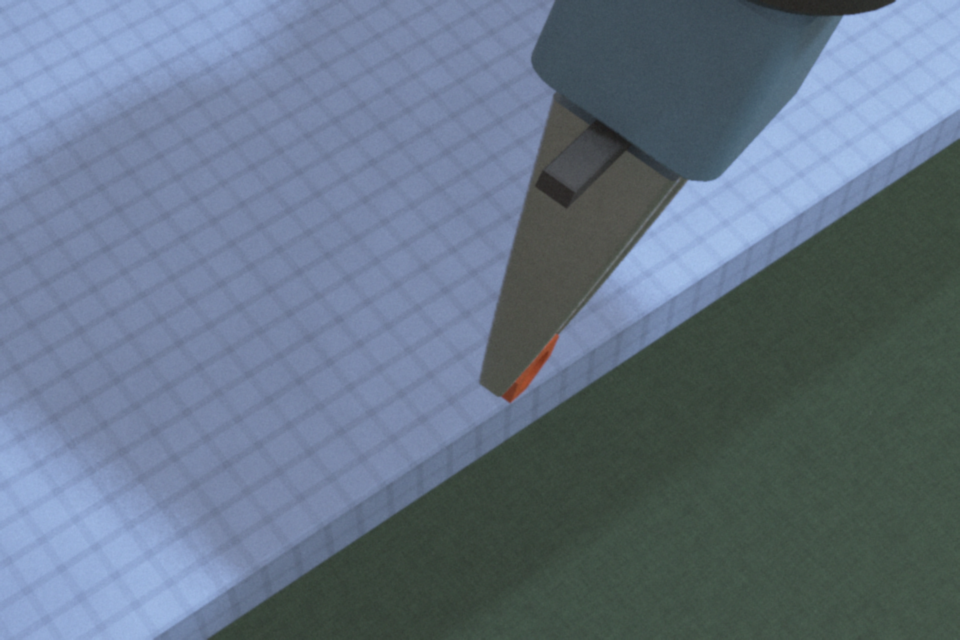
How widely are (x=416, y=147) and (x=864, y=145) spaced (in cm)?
18.1

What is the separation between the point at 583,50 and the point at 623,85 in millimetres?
11

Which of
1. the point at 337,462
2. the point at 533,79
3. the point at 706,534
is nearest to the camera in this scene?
the point at 337,462

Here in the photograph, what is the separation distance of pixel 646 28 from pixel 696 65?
12 mm

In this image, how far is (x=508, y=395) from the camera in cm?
44.4

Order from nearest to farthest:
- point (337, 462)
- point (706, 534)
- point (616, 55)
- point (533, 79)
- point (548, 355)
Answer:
point (616, 55) < point (548, 355) < point (337, 462) < point (533, 79) < point (706, 534)

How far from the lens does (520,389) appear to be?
0.45 m

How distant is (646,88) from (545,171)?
0.03 m

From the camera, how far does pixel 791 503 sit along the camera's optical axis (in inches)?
58.13

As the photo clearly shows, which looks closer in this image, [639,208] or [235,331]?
[639,208]

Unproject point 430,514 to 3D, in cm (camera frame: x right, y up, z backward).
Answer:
(-4.3, -16.9, -146.6)

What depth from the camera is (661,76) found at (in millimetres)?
339

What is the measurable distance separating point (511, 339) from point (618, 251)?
0.05m

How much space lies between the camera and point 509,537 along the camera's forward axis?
1455mm

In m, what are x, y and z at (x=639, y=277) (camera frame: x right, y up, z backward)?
(0.061, 0.016, -0.646)

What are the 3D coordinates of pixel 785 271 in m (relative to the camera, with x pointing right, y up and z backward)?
(0.291, 0.046, -1.609)

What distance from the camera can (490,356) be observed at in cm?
42.7

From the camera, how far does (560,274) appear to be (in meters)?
0.40

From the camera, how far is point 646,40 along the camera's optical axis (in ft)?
1.10

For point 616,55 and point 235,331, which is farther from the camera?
point 235,331

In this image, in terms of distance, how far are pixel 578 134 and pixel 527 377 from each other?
0.10 meters

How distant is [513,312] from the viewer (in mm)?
412

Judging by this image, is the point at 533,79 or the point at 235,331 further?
the point at 533,79
